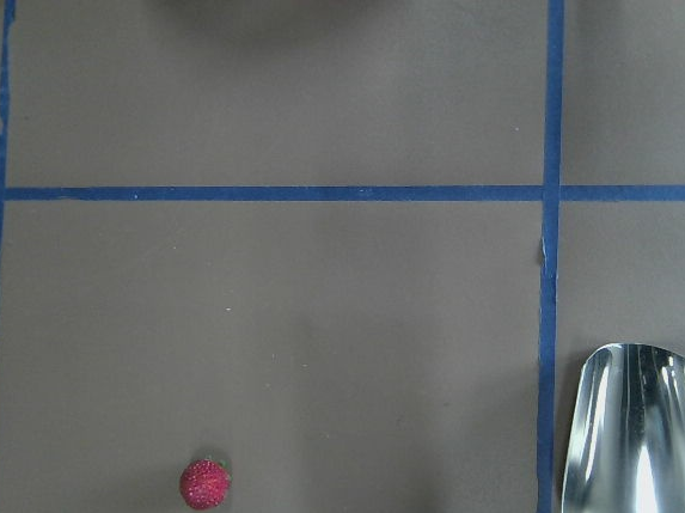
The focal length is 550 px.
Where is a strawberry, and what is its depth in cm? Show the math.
Position in the image: (206, 481)
Endpoints: (181, 474), (225, 494)
Span in the image = √((225 − 181)² + (494 − 474)²) = 48 px
Real span ≈ 3.1 cm
Distance = focal length × real span / span in the image = 550 × 3.1 / 48 = 35.5 cm
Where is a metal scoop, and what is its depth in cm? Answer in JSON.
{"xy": [652, 502], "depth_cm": 32.1}
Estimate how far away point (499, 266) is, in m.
0.36
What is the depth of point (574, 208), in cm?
35.0
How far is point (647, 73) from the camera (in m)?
0.35
